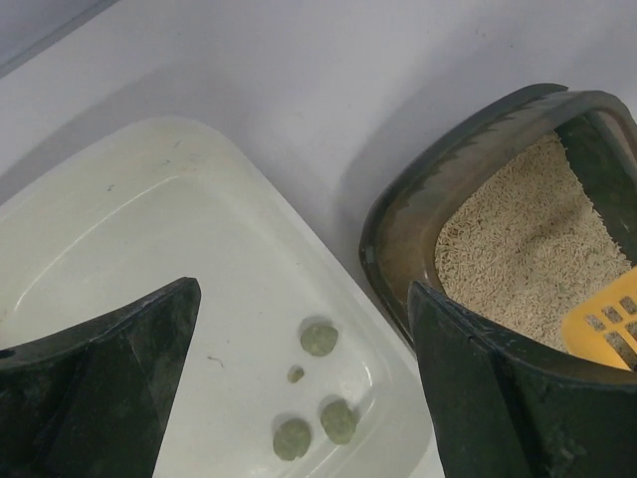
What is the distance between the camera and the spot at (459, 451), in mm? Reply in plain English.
Relative to the camera, the spot at (459, 451) sits at a depth of 101 mm.

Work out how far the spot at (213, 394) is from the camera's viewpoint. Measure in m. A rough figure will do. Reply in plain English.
Relative to the camera, the spot at (213, 394) sits at a depth of 0.36 m.

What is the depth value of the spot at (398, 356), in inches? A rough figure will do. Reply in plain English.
From the lens, the spot at (398, 356) is about 12 in away.

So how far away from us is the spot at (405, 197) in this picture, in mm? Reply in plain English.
Measured from the camera, the spot at (405, 197) is 310 mm away.

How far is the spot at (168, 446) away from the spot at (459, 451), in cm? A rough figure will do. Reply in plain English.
A straight line from the spot at (168, 446) to the spot at (459, 451) would be 34 cm long.

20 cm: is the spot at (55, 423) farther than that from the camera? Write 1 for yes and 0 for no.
0

